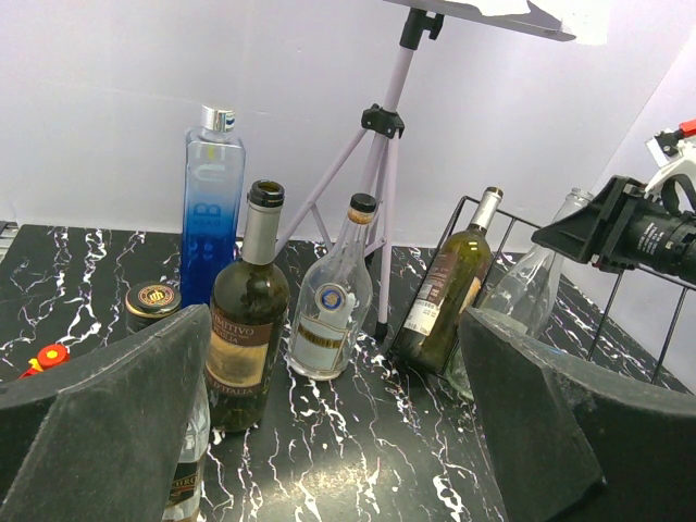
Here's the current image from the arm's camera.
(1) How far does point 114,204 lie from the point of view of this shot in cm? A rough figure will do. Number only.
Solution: 73
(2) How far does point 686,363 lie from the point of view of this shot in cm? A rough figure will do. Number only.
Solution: 78
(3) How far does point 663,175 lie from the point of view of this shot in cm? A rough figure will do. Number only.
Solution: 42
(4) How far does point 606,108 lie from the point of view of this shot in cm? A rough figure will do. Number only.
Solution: 88
